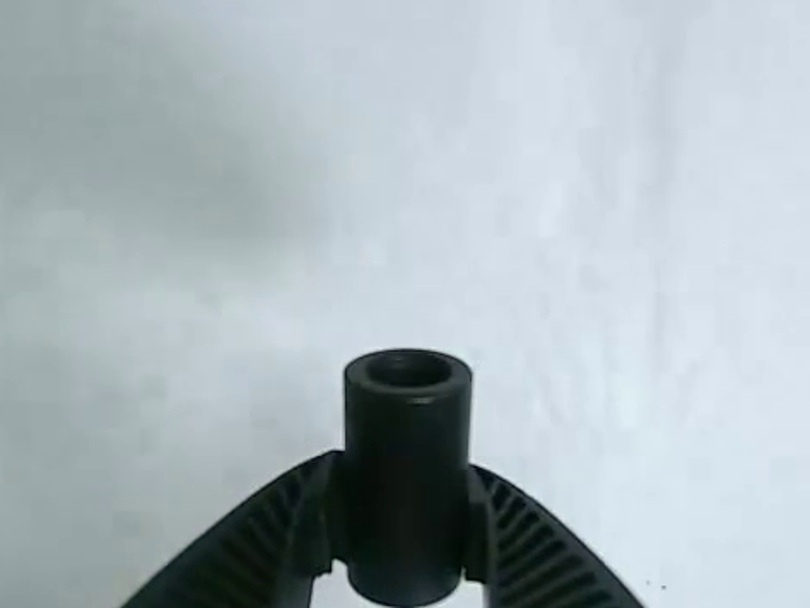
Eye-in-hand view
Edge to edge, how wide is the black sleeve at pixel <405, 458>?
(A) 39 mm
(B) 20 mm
B
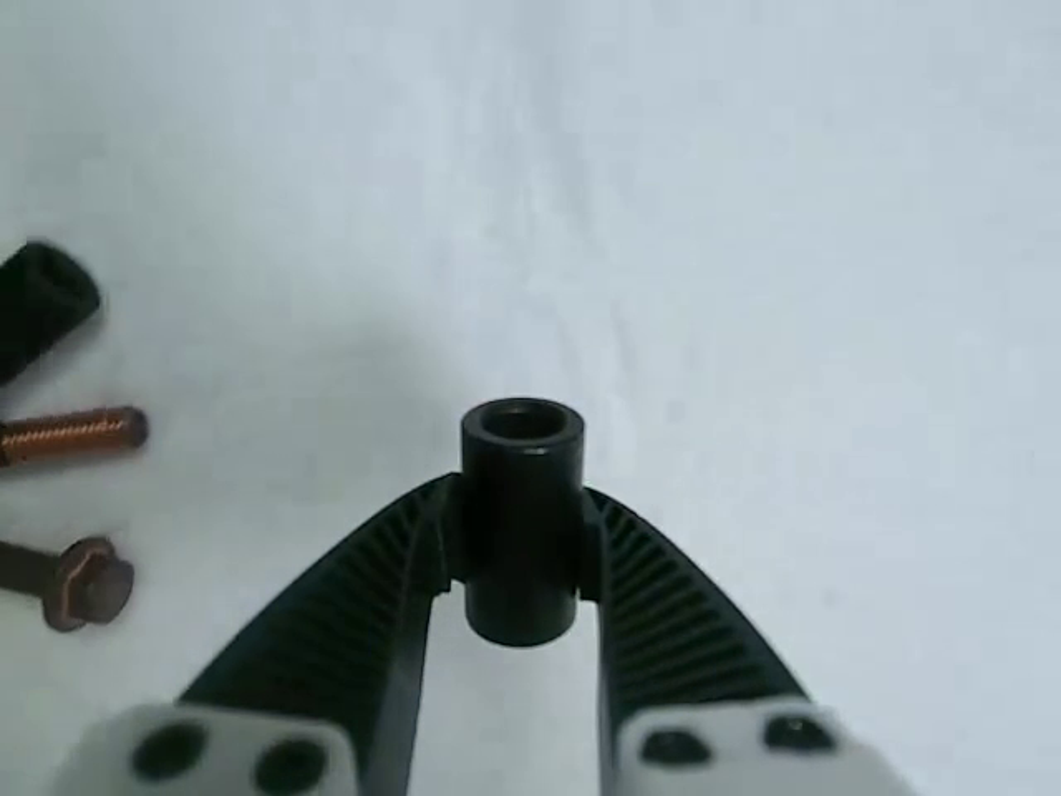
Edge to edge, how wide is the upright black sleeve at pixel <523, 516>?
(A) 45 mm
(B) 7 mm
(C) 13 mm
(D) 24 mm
D
